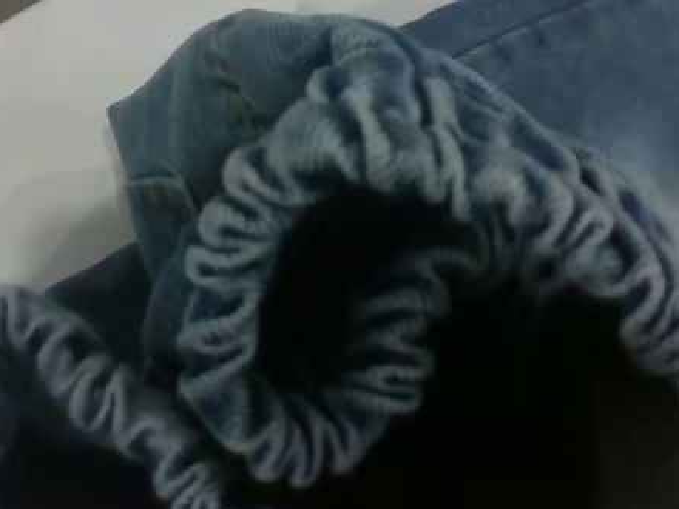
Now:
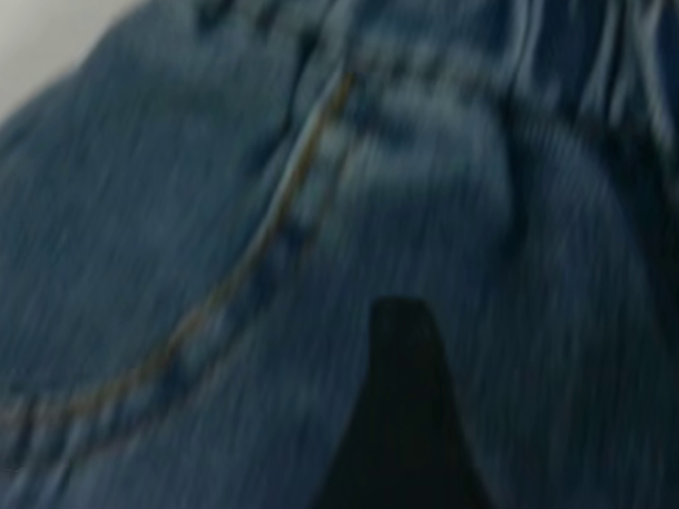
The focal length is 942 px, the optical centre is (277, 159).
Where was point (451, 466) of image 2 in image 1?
on the gripper
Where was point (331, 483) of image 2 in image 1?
on the gripper
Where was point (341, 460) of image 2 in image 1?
on the gripper
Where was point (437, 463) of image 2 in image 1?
on the gripper
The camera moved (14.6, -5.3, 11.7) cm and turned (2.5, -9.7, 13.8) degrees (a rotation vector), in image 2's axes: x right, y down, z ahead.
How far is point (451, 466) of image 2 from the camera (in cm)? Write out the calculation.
Match in image 1: it moves with the camera, so can't triangulate
Estimated depth: about 8.6 cm
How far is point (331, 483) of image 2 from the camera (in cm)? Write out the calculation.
Match in image 1: it moves with the camera, so can't triangulate
Estimated depth: about 8.5 cm
